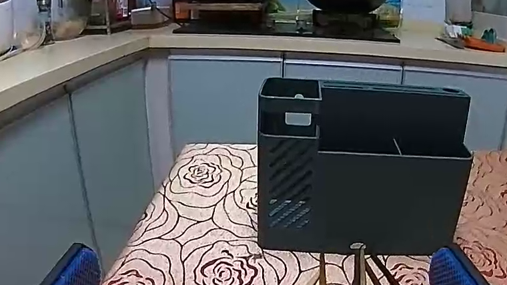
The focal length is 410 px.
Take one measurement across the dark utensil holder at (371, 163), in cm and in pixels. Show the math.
Actual span ~ 15.8 cm
Edge pixels: (360, 240), (367, 84)
Apparent span = sqrt((367 - 360)**2 + (240 - 84)**2) = 156 px
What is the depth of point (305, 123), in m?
0.37
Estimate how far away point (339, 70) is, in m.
1.22
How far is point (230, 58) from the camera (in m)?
1.25
